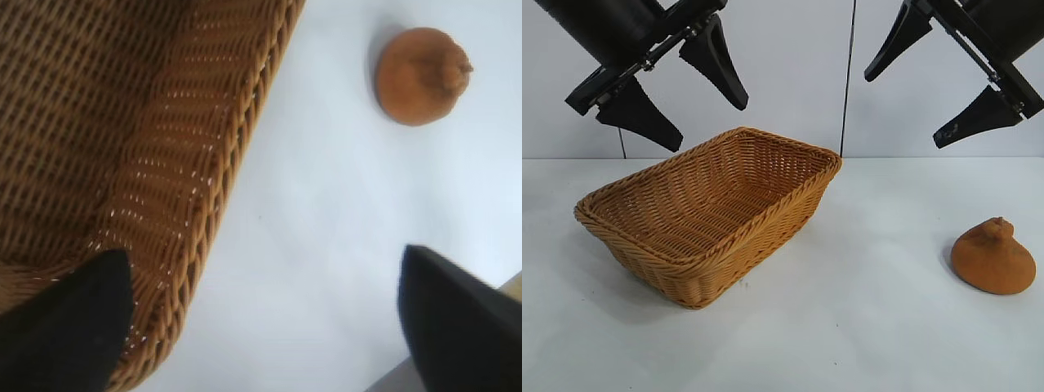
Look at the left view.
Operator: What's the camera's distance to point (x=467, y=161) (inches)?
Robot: about 20.9 inches
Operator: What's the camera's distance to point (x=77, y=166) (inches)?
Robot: about 11.1 inches
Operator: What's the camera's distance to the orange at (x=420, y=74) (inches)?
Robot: about 16.3 inches
